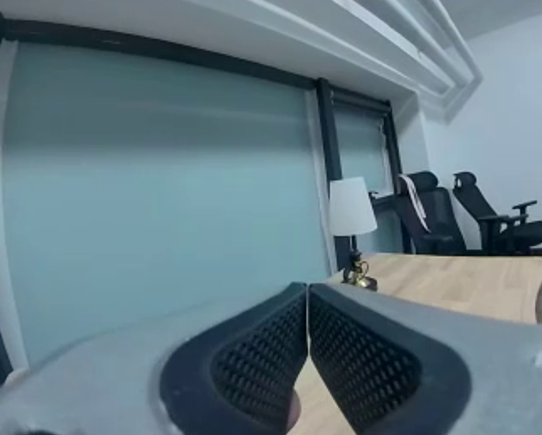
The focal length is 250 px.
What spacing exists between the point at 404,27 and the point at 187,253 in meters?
1.686

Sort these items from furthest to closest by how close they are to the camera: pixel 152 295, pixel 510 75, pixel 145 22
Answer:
1. pixel 510 75
2. pixel 152 295
3. pixel 145 22

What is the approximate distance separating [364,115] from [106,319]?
6.710 ft

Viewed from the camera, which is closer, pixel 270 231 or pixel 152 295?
pixel 152 295

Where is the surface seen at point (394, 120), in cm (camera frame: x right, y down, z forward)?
(107.8, -82.4, 193.3)

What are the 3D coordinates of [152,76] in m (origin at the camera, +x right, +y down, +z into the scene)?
(-0.523, -0.569, 0.935)

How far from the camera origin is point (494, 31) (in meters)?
1.587

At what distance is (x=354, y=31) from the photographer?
45.37 inches

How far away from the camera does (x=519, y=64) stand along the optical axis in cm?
150.7

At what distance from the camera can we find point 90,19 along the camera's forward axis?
660 mm

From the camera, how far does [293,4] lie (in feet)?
3.008

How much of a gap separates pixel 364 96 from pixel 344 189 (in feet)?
4.333

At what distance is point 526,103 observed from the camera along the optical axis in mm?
1575

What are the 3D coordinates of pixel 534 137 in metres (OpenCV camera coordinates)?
(2.521, -0.643, 1.594)

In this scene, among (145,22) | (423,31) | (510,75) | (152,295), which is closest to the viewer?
(145,22)

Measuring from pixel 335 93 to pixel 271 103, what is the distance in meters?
0.496

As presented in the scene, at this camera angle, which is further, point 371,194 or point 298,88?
point 371,194

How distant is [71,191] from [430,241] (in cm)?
170.2

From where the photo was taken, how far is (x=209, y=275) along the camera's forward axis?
1.132 m

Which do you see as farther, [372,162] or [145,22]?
[372,162]

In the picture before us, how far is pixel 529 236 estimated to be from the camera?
56.95 inches

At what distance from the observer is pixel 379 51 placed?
135.5cm

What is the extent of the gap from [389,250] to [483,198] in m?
1.103
